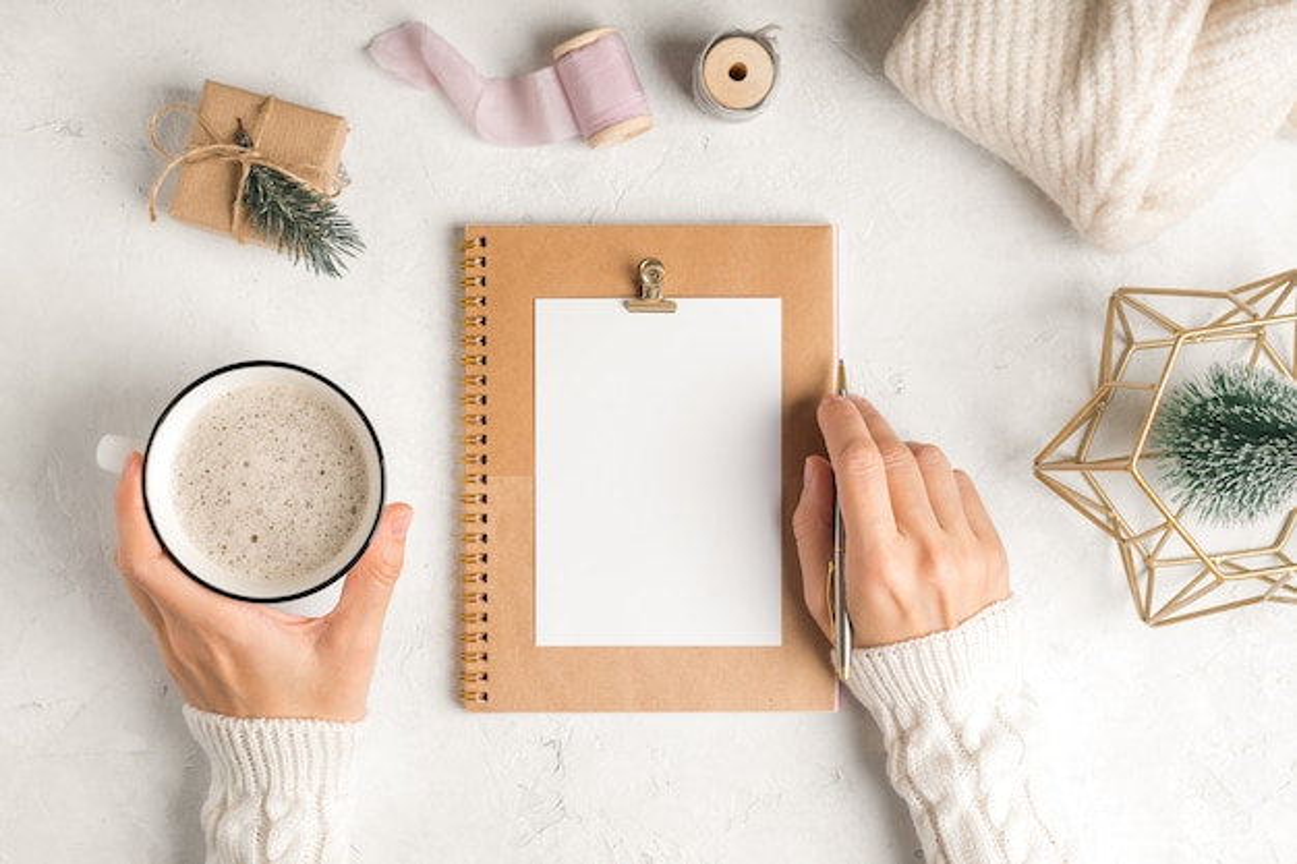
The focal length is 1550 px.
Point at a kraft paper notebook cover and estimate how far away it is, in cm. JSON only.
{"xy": [643, 469], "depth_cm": 67.1}
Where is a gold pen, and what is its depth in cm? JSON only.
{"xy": [838, 570], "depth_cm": 64.1}
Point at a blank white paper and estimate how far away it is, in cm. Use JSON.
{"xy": [659, 473], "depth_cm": 67.1}
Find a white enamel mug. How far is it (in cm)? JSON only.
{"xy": [260, 452], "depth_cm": 62.2}
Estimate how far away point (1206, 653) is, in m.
0.679
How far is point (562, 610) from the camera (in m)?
0.671
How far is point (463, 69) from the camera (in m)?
0.662
